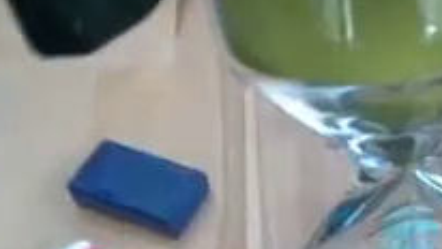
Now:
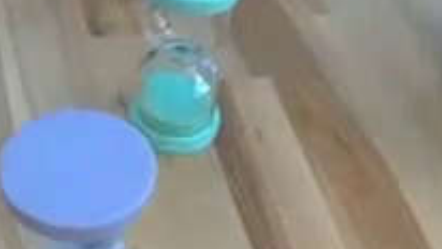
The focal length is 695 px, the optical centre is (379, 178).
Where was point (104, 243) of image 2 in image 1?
out of view
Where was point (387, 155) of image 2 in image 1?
out of view
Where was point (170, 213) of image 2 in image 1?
out of view
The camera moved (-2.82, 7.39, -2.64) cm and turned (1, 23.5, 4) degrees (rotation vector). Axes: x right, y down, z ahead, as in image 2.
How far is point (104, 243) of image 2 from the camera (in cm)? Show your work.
Same point in image 1: out of view, so can't triangulate
Depth ≈ 21.5 cm
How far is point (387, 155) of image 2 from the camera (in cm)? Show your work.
Same point in image 1: out of view, so can't triangulate
Depth ≈ 38.3 cm
